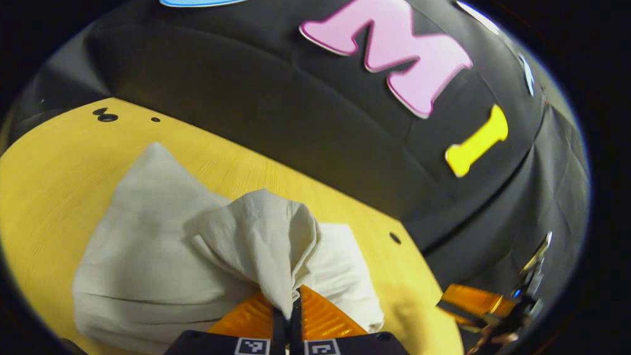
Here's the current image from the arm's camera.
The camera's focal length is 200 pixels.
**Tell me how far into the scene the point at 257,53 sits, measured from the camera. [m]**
Its depth is about 0.231 m.

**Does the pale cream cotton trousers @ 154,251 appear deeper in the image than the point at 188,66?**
No

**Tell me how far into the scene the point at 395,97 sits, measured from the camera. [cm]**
Close to 30.6 cm.

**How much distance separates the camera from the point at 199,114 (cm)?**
It's roughly 32.1 cm from the lens.

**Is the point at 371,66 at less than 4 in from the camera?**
No

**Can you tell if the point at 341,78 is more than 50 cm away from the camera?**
No

